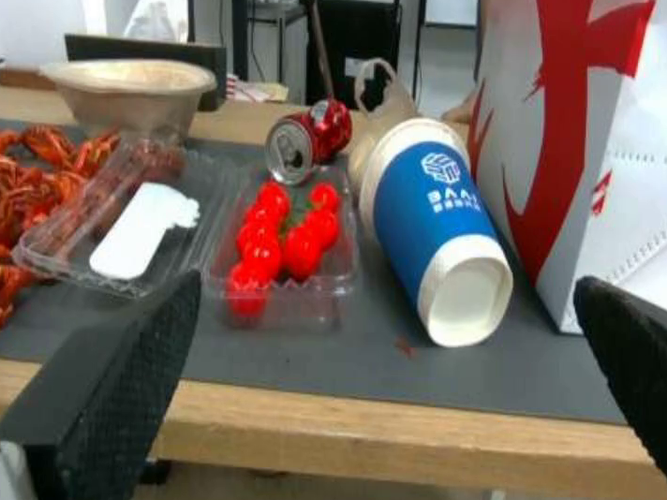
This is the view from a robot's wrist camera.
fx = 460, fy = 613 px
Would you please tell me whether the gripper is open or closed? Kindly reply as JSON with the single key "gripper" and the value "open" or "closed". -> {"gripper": "open"}
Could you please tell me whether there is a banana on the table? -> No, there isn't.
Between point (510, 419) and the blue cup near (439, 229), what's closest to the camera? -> point (510, 419)
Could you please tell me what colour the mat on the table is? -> Dark grey.
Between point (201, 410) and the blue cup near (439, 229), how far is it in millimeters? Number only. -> 158
